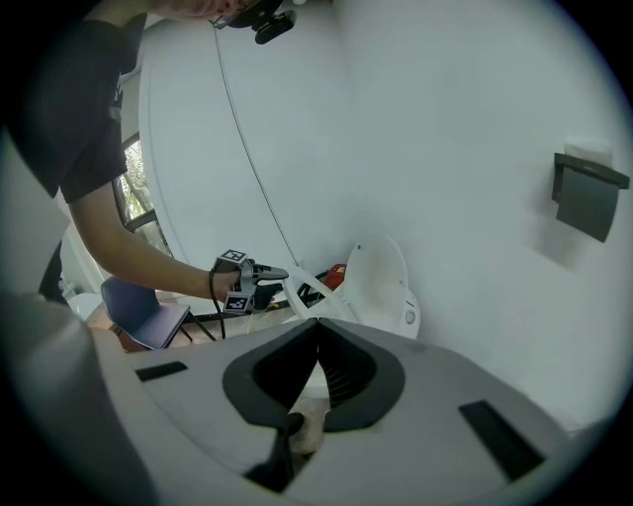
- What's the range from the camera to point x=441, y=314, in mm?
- Around 551 millimeters
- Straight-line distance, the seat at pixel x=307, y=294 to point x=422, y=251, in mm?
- Around 952 millimeters
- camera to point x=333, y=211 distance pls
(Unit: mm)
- Around 1116 millimeters
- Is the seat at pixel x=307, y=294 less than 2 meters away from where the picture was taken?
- Yes
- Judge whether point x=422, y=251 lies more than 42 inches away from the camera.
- No
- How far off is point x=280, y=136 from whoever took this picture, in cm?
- Around 85.8 centimeters
